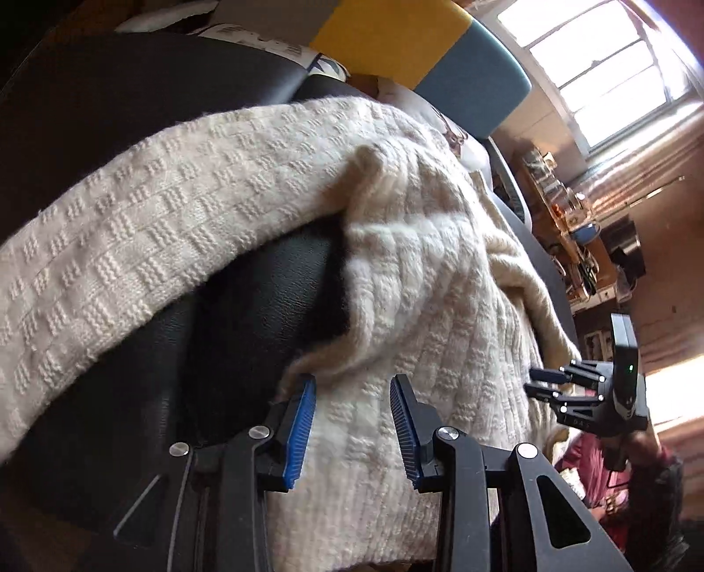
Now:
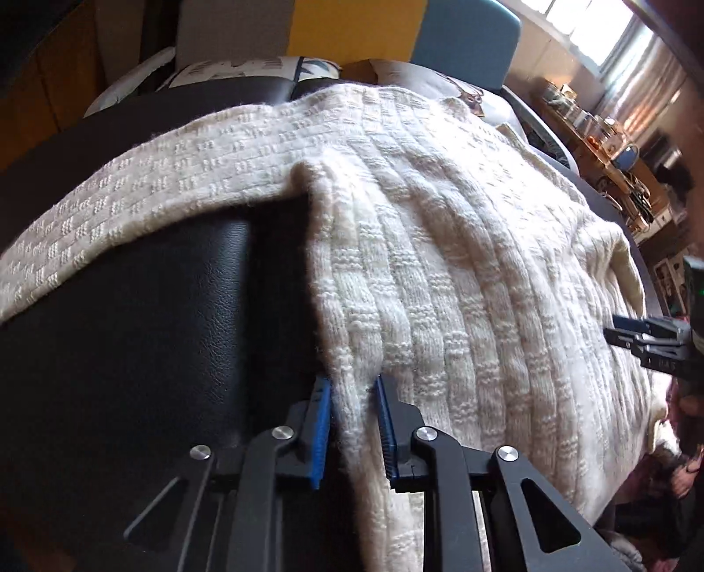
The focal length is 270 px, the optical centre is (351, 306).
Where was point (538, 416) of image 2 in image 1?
[478, 407]
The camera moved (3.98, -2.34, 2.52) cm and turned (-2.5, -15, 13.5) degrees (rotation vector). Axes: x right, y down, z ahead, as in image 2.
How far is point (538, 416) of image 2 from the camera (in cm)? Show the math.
Same point in image 1: (478, 407)
Lens distortion: too large to triangulate
Estimated depth ≈ 11.0 cm
